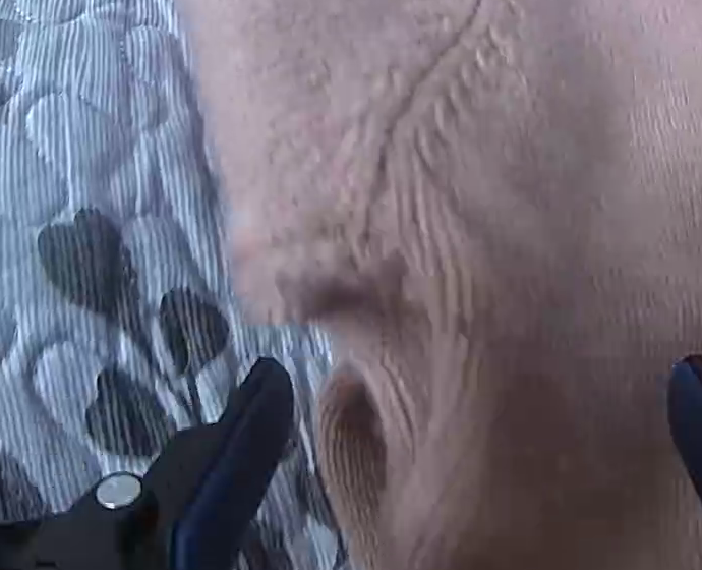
Looking at this photo, what's the depth of pixel 206,335, in millimeters?
Answer: 152 mm.
In this picture, how far from the camera is the pink knit garment seen at 538,114, in millimeters?
Answer: 110 mm.
Pixel 298,497 is how far from the camera, in millimeters?
Answer: 152 mm.
From the camera, how far is pixel 102,222, in millimeters?
Answer: 145 mm.
Which sits in front relative to the camera, pixel 111,141 or pixel 424,86?
Answer: Pixel 424,86.
Compare the depth of pixel 599,412 and pixel 256,259. Which is farther?
Answer: Pixel 599,412.
